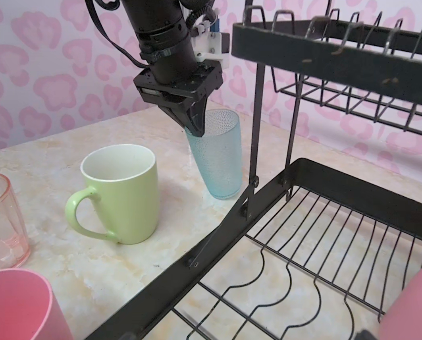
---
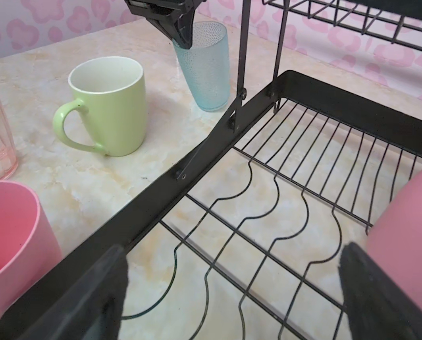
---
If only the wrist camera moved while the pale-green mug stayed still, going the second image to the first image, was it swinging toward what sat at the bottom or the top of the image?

the top

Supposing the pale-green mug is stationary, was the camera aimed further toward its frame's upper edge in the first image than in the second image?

yes

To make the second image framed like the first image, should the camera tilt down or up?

up

